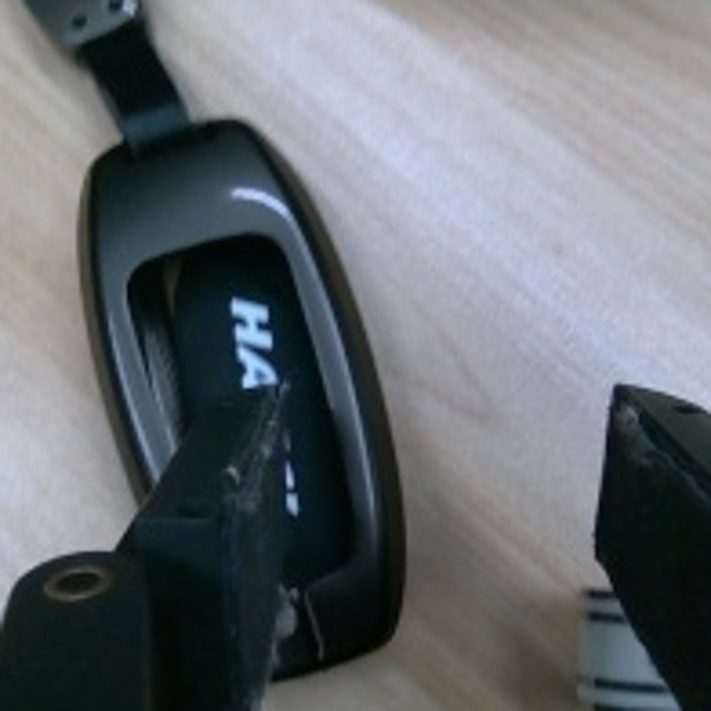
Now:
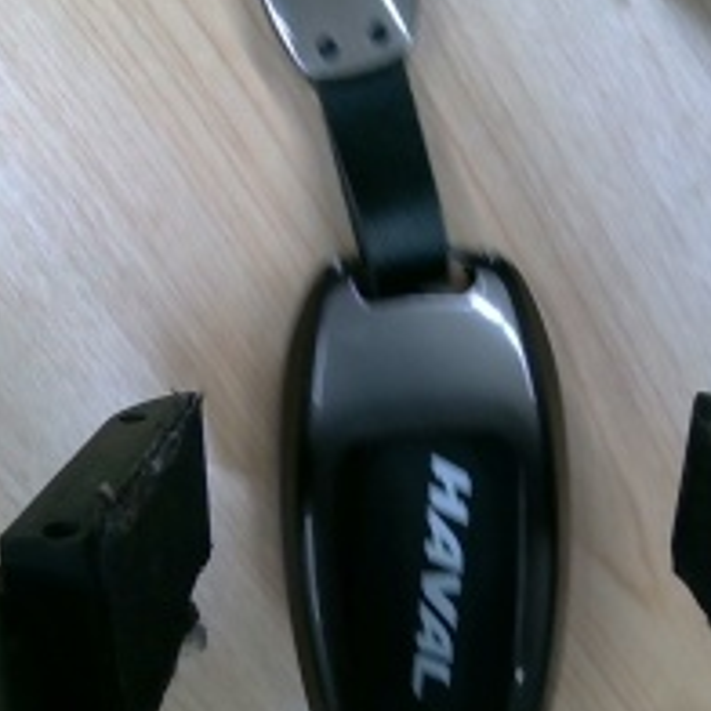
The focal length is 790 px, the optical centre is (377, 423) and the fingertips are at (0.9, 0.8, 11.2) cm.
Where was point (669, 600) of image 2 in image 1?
[510, 419]
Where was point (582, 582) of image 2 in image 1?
[400, 404]
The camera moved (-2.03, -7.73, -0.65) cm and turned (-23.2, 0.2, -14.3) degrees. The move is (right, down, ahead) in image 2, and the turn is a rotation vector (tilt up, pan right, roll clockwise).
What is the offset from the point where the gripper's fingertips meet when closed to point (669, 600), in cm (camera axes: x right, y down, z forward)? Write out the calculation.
Same point in image 1: (510, 419)
Lens distortion: small
Without the rotation = (510, 419) rotated by (23.2, -0.2, 14.3) degrees = (557, 121)
Parallax in y = 121 - 600 = -479 px
Pixels from centre = 121 - 423 = -302 px
Depth = (focal length * move down - pixels from centre * move ahead) / parallax = (790 * (-7.73) - (-302) * (-0.65)) / (-479) = (-6106.7 - 196.3) / (-479) = -6303 / (-479) = 13.2 cm
Right of the camera = (x - centre x) * depth / focal length = (669 - 377) * 13.2 / 790 = 4.9 cm
Down from the camera = (y - centre y) * depth / focal length = (600 - 423) * 13.2 / 790 = 3.0 cm
From the fingertips = (right, down, depth) - fingertips = (4.9, 3.0, 13.2) - (0.9, 0.8, 11.2) = (4.0, 2.2, 2.0) cm
Between the fingers? no
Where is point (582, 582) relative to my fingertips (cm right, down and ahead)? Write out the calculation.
Same point in image 1: (400, 404)
Lens distortion: small
Without the rotation = (400, 404) rotated by (23.2, -0.2, 14.3) degrees = (447, 72)
Parallax in y = 72 - 582 = -510 px
Pixels from centre = 72 - 423 = -351 px
Depth = (focal length * move down - pixels from centre * move ahead) / parallax = (790 * (-7.73) - (-351) * (-0.65)) / (-510) = (-6106.7 - 228.15) / (-510) = -6334.85 / (-510) = 12.4 cm
Right of the camera = (x - centre x) * depth / focal length = (582 - 377) * 12.4 / 790 = 3.2 cm
Down from the camera = (y - centre y) * depth / focal length = (582 - 423) * 12.4 / 790 = 2.5 cm
From the fingertips = (right, down, depth) - fingertips = (3.2, 2.5, 12.4) - (0.9, 0.8, 11.2) = (2.3, 1.7, 1.2) cm
Between the fingers? no
